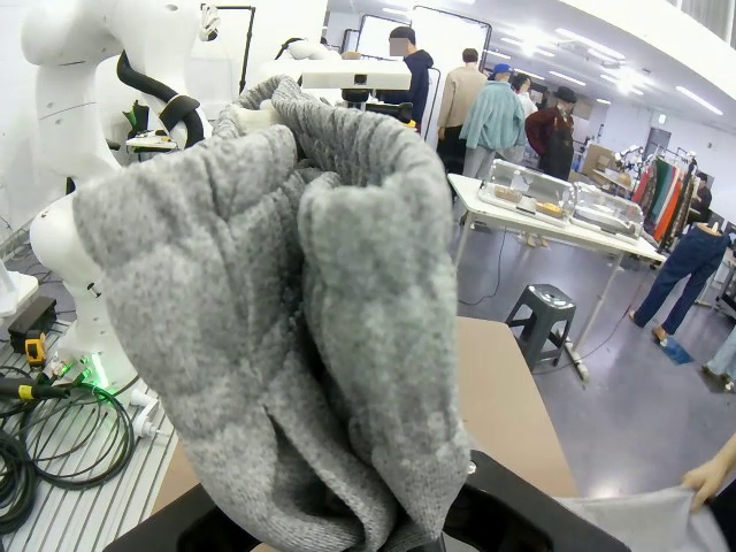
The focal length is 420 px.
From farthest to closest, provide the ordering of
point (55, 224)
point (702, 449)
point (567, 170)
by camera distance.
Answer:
point (567, 170)
point (702, 449)
point (55, 224)

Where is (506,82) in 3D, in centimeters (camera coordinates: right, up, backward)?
(129.1, 189.1, -342.2)

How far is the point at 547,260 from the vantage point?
144.56 inches

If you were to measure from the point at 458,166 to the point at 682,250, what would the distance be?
2317mm

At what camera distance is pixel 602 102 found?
5007mm

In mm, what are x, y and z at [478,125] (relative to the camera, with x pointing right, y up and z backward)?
(1007, 1446, -3512)

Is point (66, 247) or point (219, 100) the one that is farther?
point (219, 100)

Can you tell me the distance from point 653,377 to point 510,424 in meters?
2.410

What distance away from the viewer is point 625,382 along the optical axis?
7.272 feet

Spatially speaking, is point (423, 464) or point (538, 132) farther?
point (538, 132)

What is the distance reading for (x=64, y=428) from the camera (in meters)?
0.580

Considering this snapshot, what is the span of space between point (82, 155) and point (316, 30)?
3.498 metres

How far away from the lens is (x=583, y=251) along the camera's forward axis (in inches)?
162.76

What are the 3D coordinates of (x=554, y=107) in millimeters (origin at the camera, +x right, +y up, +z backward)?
(1707, 1622, -3305)

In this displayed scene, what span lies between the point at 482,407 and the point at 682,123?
6.433 meters

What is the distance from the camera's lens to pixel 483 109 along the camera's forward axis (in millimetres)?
3453

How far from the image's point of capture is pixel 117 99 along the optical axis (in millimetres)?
2804

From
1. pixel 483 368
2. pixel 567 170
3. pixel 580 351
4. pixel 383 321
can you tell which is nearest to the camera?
pixel 383 321

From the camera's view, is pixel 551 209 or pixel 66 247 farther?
pixel 551 209

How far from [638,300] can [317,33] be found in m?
3.919

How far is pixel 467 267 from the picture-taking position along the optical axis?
3191mm

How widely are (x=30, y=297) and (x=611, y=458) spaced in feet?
7.770

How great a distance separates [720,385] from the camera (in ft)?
7.599
